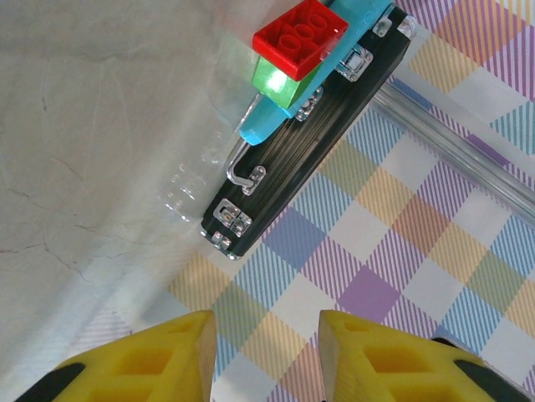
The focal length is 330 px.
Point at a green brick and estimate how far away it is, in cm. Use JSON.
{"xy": [273, 84], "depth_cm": 21.7}
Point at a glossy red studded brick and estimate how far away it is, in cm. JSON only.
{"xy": [294, 41], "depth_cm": 19.1}
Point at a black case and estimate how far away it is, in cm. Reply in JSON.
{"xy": [290, 155], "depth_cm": 32.4}
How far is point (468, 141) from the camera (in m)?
0.635
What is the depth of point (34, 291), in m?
0.167
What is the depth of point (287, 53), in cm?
18.5
